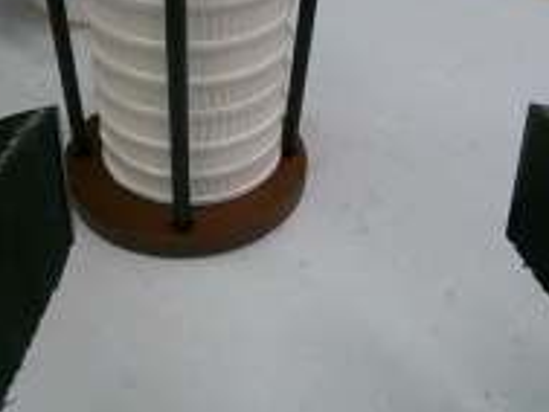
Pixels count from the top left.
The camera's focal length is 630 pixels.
The distance from the camera to the surface at (300, 192) comes out to 271 mm.
Of the surface at (498, 274) and the surface at (486, 71), the camera is closer to the surface at (498, 274).
Of the surface at (161, 407) and the surface at (477, 268), nearest the camera position is the surface at (161, 407).
